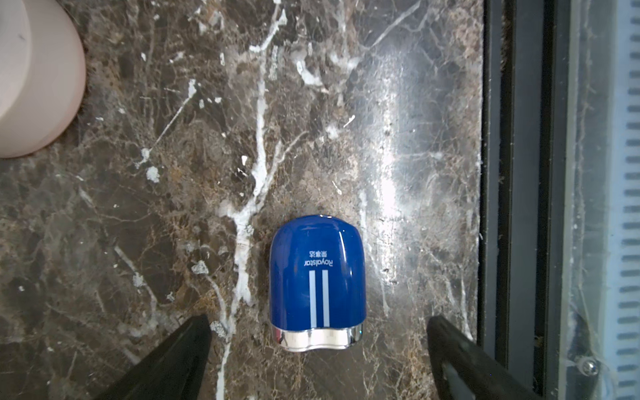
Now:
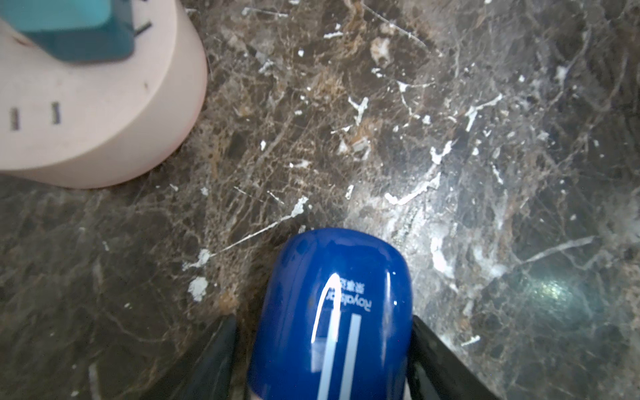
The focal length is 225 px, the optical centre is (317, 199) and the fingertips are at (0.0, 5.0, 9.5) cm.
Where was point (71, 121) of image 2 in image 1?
out of view
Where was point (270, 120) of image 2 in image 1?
[139, 34]
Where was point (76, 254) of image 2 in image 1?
[65, 192]
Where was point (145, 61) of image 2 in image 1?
[9, 19]
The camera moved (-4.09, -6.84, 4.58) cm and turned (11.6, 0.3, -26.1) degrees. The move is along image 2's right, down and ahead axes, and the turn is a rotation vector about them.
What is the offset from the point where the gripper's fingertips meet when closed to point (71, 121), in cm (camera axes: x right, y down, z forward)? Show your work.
Same point in image 1: out of view, so can't triangulate
Depth ≈ 7.7 cm
Right of the camera ≈ -8.5 cm
Down from the camera ≈ -2.5 cm
From the fingertips = (right, down, depth) − fingertips = (-8.5, -2.5, 7.7) − (0.0, 5.0, 9.5) = (-8.5, -7.5, -1.8) cm
Would closing now pinch that exact spot? no
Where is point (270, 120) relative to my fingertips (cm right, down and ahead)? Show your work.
Same point in image 1: (139, 34)
Lens distortion: small
Corrected for the turn = (139, 34) rotated by (-11.6, -0.3, 26.1) degrees = (231, 44)
Parallax in y = 44 − 120 = -76 px
Pixels from centre = 44 − 199 = -155 px
Depth = (focal length × move down − pixels from centre × move ahead) / parallax = (225 × (-6.84) − (-155) × 4.58) / (-76) = (-1539 − (-709.9)) / (-76) = -829.1 / (-76) = 10.9 cm
Right of the camera ≈ -2.3 cm
Down from the camera ≈ -3.6 cm
From the fingertips = (right, down, depth) − fingertips = (-2.3, -3.6, 10.9) − (0.0, 5.0, 9.5) = (-2.3, -8.6, 1.4) cm
Would closing now pinch that exact spot? no
